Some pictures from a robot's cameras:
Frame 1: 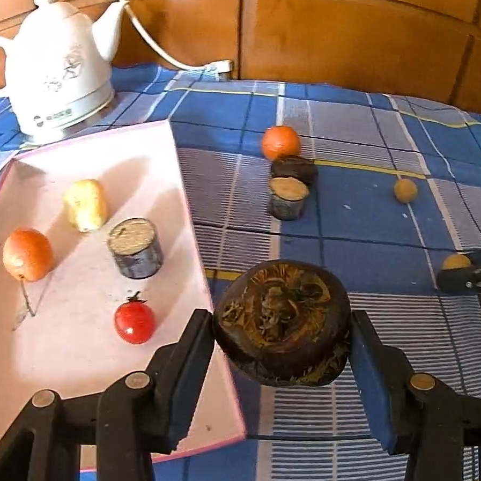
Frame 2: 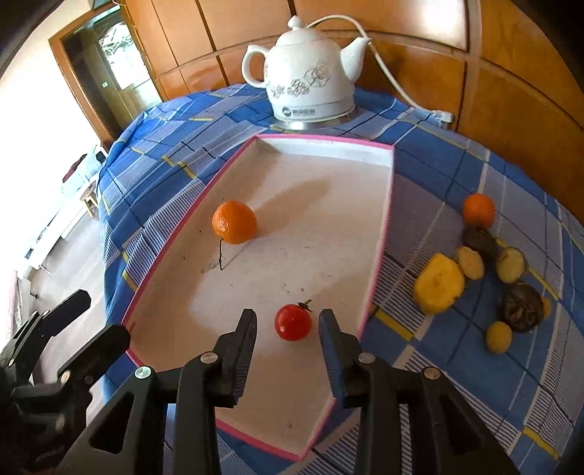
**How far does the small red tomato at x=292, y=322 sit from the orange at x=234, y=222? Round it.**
It comes to 10 centimetres.

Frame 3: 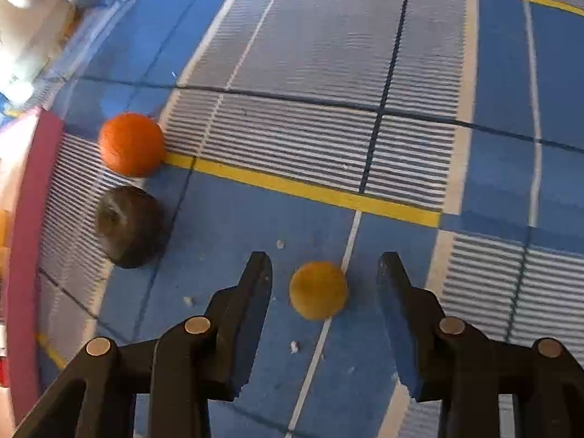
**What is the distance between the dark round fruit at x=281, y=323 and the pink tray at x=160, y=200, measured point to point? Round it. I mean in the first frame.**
Straight line: 21 centimetres.

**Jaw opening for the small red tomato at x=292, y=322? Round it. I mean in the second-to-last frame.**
Something like 3 centimetres.

